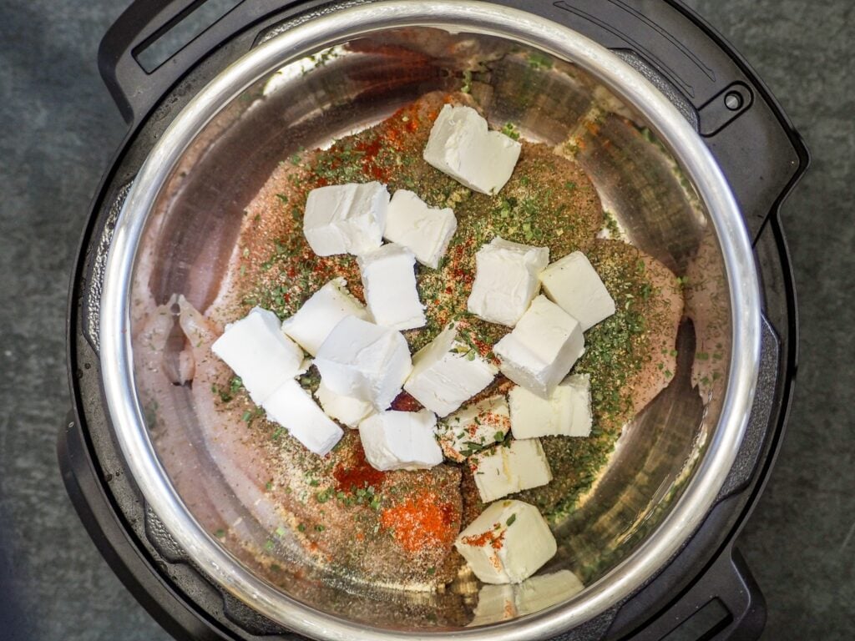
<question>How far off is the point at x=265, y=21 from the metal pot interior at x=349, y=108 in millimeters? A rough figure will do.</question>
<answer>49</answer>
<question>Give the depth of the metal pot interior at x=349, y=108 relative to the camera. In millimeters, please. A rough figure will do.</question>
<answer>382</answer>
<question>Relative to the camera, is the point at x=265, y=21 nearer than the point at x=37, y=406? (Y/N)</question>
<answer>Y</answer>
